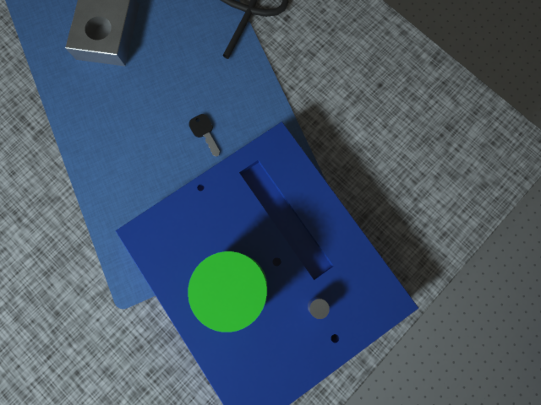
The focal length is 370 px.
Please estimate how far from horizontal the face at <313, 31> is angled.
0°
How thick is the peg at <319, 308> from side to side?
1.5 cm
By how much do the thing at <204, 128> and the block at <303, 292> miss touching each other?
1.6 cm
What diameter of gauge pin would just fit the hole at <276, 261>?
0.7 cm
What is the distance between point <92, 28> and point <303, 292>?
31.9 cm
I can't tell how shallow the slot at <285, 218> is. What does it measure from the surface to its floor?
0.9 cm
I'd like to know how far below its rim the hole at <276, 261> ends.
0.8 cm
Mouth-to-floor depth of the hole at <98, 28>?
1.3 cm
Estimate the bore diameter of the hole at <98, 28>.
2.5 cm
